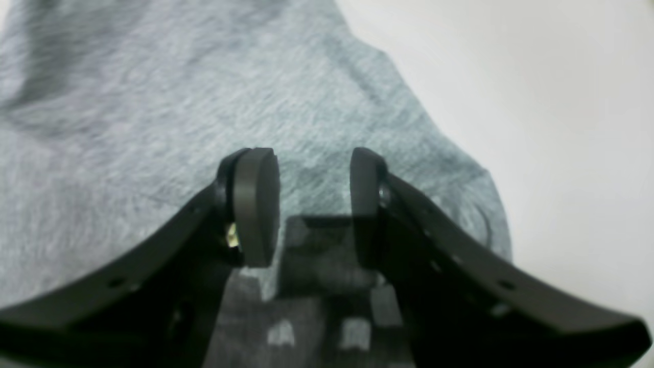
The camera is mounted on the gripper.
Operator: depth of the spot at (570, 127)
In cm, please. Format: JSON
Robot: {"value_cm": 11.9}
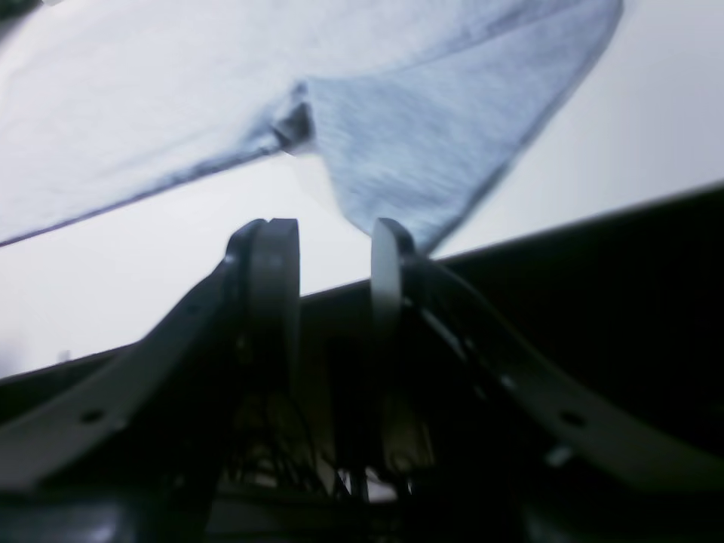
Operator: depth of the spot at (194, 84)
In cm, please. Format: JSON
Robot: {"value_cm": 35.3}
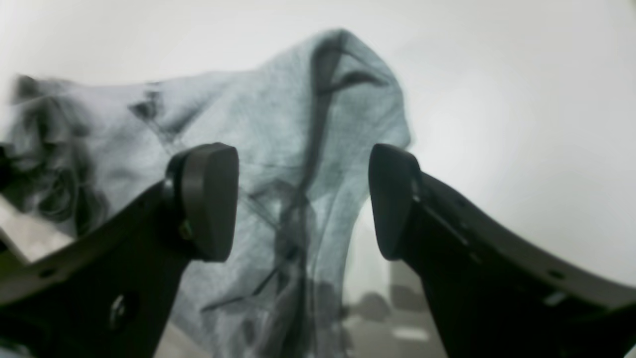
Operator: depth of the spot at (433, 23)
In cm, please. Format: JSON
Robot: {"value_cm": 16.4}
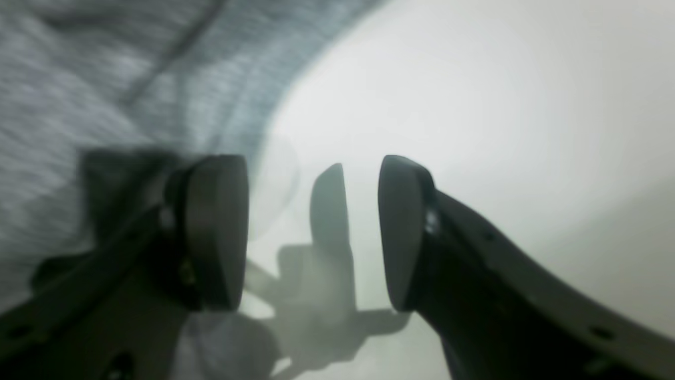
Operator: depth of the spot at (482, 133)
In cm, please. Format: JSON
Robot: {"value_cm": 16.1}
